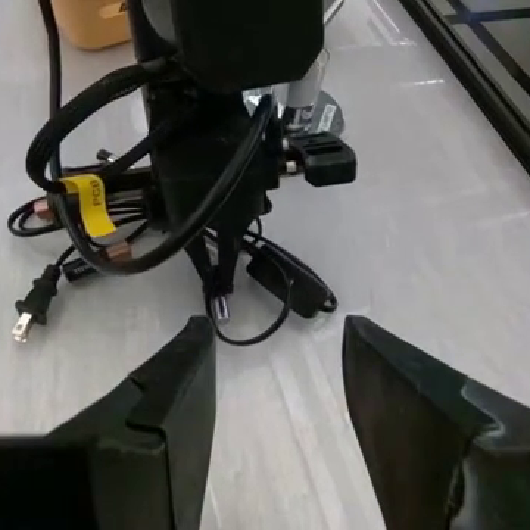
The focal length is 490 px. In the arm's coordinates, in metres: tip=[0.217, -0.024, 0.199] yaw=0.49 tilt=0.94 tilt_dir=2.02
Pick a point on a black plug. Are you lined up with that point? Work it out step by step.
Black plug: at (31, 308)
Going straight down, the gripper lands at: (242, 492)
Offset right in the picture: about -0.141 m
Offset up in the picture: about 0.106 m
Picture right, in the arm's axes = (cos(yaw), sin(yaw)) = (cos(0.49), sin(0.49)) = (0.882, 0.471)
Picture up, in the arm's axes = (-sin(yaw), cos(yaw)) = (-0.471, 0.882)
Move = offset right * picture right + offset up * picture up = -0.141 * (0.882, 0.471) + 0.106 * (-0.471, 0.882) = (-0.174, 0.027) m
New position = tip + move = (0.217, -0.024) + (-0.174, 0.027) = (0.043, 0.003) m
Distance to move = sqrt((-0.174)^2 + 0.027^2) = 0.176 m
Lined up (within 0.02 m)? 0.176 >= 0.02, so no
